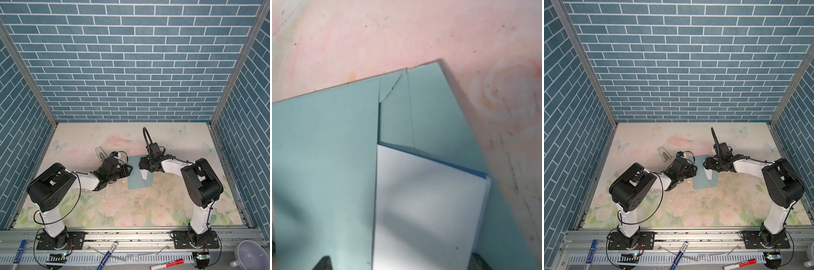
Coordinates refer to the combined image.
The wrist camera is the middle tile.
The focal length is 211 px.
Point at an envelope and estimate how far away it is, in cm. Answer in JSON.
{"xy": [326, 176], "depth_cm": 13.7}
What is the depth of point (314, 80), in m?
0.14
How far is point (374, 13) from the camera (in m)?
0.12
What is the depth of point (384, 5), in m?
0.12
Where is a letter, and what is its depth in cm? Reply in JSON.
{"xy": [427, 225], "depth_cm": 10.8}
